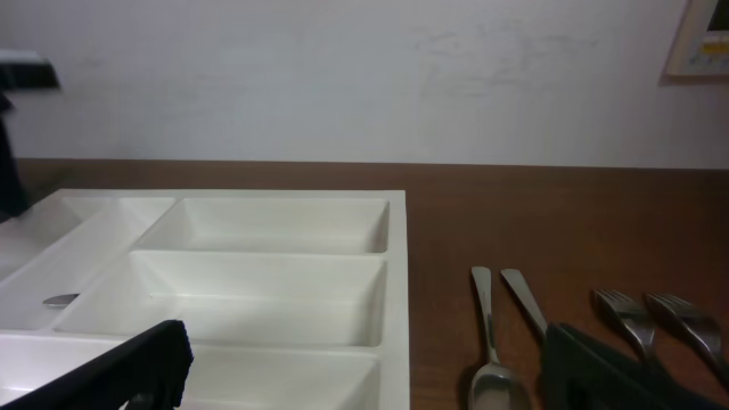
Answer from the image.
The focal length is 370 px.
Q: Is the metal spoon near x=497, y=393 at a distance of less than 300 mm from the tips of the gripper fingers? (yes/no)
A: Yes.
Q: Determine whether the polished steel fork near x=623, y=313 is within 130 mm of the end-effector fingertips. (yes/no)
A: No.
